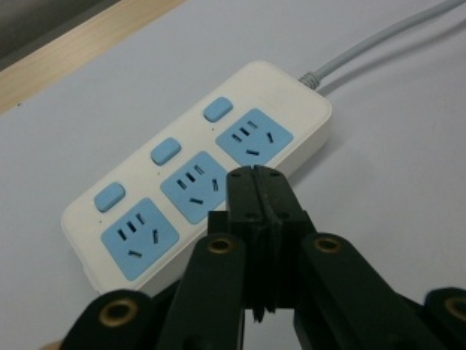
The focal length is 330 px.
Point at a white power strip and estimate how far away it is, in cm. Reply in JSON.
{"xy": [259, 123], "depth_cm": 19.6}
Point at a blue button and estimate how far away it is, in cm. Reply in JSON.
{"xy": [221, 106], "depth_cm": 20.6}
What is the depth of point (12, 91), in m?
0.336
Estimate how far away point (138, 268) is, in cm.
16.6
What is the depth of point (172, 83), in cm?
27.0
